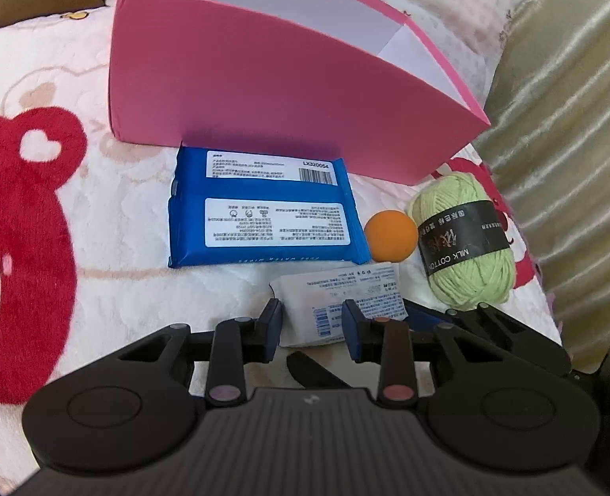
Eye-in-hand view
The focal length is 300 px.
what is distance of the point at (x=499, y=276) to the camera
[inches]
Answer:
7.5 inches.
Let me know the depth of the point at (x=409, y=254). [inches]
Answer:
8.2 inches.
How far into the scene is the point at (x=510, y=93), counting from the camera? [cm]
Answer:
56.6 centimetres.
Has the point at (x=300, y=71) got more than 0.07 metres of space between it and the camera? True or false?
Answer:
True.
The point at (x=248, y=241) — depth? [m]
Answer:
0.162 metres.
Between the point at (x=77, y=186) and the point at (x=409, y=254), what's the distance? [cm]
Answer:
23.0 centimetres.
